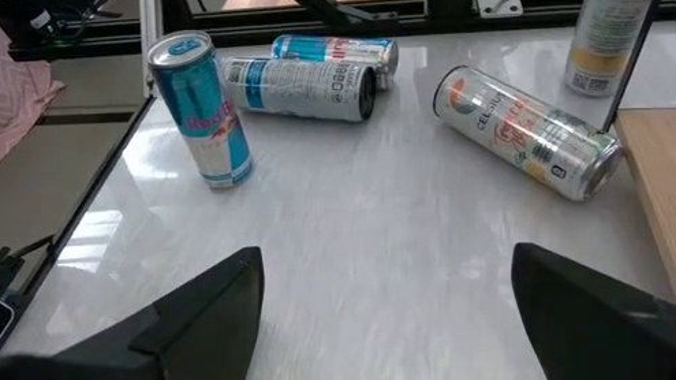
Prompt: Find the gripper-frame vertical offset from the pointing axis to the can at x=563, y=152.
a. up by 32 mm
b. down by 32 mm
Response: b

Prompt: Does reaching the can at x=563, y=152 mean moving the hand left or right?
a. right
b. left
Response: a

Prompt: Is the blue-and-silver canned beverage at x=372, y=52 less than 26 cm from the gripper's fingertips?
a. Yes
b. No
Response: b

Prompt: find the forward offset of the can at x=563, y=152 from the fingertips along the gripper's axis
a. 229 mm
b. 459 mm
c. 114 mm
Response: a

